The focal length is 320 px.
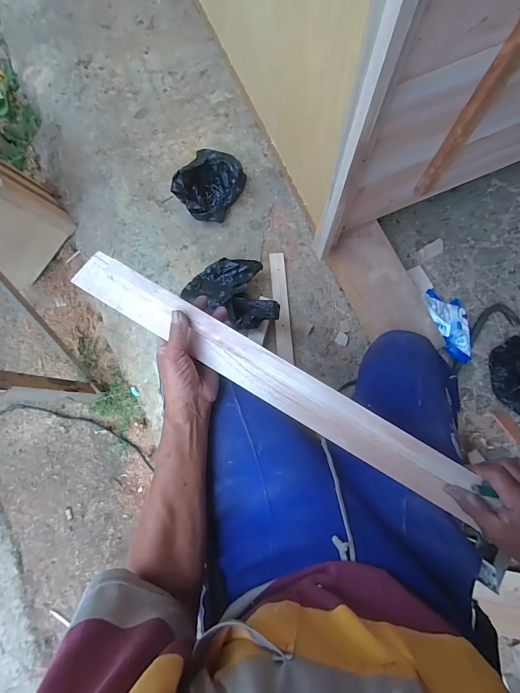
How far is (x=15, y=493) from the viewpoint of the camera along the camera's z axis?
787 millimetres

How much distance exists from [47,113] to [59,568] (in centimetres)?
122.0

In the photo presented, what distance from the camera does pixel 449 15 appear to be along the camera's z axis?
335 millimetres

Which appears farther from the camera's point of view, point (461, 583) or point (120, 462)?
point (120, 462)

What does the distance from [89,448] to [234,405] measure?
22.38 inches

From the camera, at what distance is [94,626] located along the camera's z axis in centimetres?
24.7

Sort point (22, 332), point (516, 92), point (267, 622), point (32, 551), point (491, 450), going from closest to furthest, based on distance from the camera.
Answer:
point (267, 622) → point (516, 92) → point (491, 450) → point (32, 551) → point (22, 332)

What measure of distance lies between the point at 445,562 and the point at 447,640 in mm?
144

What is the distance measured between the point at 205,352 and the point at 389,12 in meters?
0.39

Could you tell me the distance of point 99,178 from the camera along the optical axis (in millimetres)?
859

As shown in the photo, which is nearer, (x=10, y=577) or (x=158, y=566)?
(x=158, y=566)

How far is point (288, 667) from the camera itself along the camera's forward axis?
0.20 m

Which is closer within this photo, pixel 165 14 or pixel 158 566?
pixel 158 566

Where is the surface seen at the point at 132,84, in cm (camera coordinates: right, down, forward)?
(-36.0, -74.2, 90.3)

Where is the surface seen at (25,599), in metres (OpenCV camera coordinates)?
(-0.537, 0.580, 0.730)

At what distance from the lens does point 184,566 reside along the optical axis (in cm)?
34.5

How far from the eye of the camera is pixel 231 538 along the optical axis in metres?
0.39

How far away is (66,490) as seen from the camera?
78.7 centimetres

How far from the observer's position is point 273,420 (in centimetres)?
45.5

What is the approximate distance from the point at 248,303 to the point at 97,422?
523 mm

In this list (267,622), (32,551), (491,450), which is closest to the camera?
(267,622)

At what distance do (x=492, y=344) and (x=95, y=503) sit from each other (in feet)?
3.32

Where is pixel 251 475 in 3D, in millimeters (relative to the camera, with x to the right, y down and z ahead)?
(-12, 167, 413)
